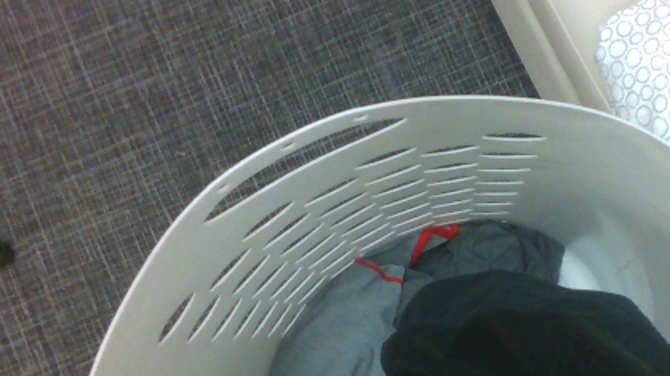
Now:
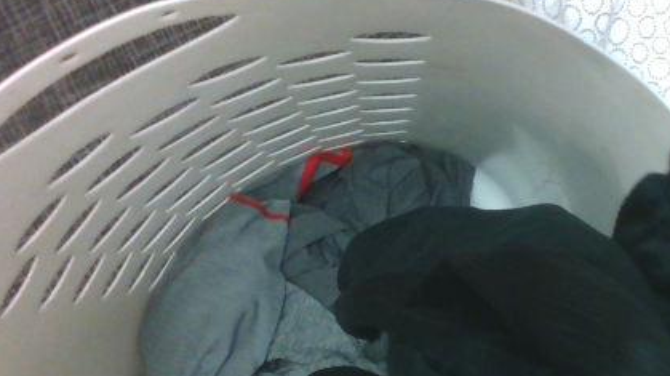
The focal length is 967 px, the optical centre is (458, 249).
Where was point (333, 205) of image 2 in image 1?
[440, 272]
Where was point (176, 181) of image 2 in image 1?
[321, 244]
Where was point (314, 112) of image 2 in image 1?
[437, 192]
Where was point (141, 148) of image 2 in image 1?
[307, 214]
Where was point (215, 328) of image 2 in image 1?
[334, 373]
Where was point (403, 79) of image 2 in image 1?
[516, 169]
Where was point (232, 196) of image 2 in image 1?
[357, 259]
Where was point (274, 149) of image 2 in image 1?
[398, 221]
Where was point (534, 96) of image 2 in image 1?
[626, 189]
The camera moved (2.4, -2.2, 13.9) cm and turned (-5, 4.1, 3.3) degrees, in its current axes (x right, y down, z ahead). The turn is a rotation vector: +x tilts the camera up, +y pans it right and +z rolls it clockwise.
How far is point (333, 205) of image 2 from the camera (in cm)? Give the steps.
In image 1: (440, 272)
Lens distortion: small
Without the rotation = (440, 272) rotated by (5, -4.1, -3.3) degrees = (369, 190)
Shift in x = 369 - 333 = 36 px
Pixels from centre = 369 - 458 = -89 px
Depth = (focal length * move right - pixels from centre * move ahead) / shift = (967 * 2.4 - (-89) * 13.9) / 36 = (2320.8 - (-1237.1)) / 36 = 3557.9 / 36 = 98.8 cm
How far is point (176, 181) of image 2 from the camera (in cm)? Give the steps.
In image 1: (321, 244)
Lens distortion: small
Without the rotation = (321, 244) rotated by (5, -4.1, -3.3) degrees = (246, 169)
Shift in x = 246 - 176 = 70 px
Pixels from centre = 246 - 458 = -212 px
Depth = (focal length * move right - pixels from centre * move ahead) / shift = (967 * 2.4 - (-212) * 13.9) / 70 = (2320.8 - (-2946.8)) / 70 = 5267.6 / 70 = 75.3 cm
